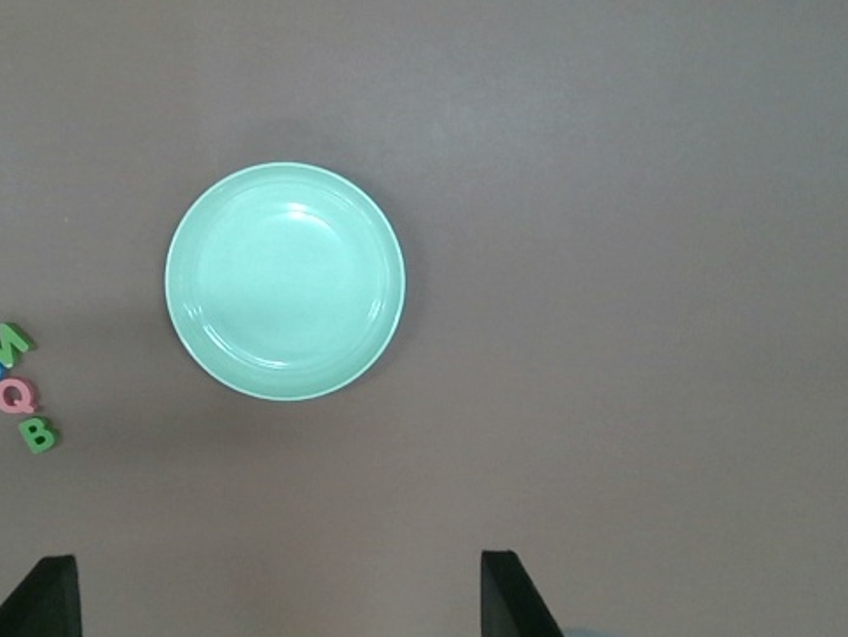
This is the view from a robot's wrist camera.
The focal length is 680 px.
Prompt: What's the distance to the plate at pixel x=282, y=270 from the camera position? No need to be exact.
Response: 59cm

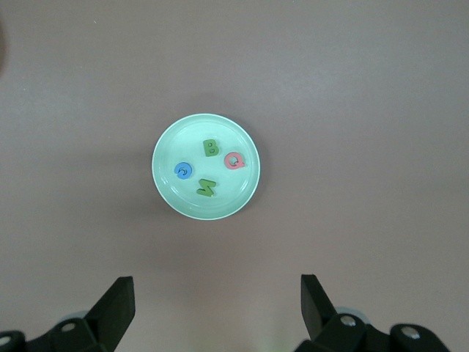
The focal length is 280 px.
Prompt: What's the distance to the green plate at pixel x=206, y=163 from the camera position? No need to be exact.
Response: 54cm

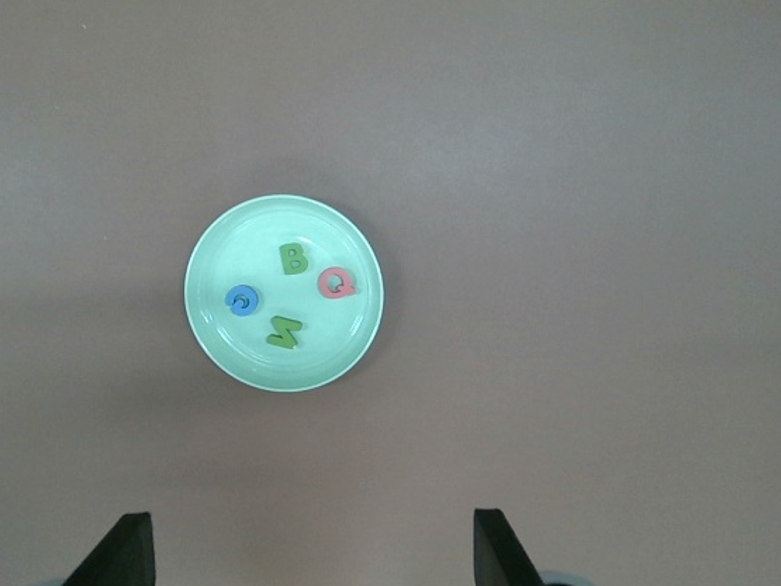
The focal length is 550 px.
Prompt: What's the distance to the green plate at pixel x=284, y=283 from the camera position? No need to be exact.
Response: 56cm

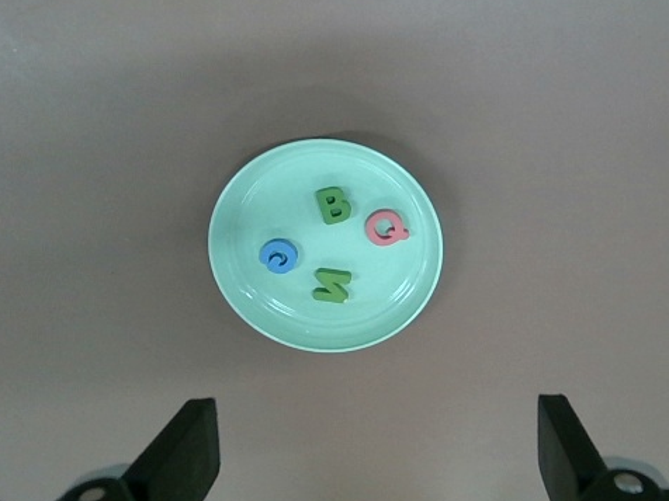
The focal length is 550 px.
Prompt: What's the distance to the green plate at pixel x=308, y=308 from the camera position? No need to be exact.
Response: 50cm

